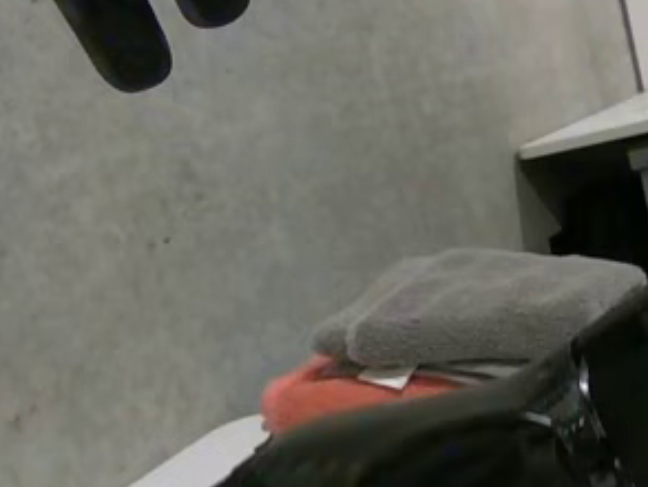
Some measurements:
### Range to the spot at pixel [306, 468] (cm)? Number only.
22.2

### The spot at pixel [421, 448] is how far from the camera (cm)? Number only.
20.8

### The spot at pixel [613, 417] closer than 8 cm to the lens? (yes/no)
no

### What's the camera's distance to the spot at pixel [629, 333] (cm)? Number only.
21.2

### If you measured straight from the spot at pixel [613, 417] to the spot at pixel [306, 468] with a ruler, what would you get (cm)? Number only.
7.9

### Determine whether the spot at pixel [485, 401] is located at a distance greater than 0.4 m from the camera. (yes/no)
no

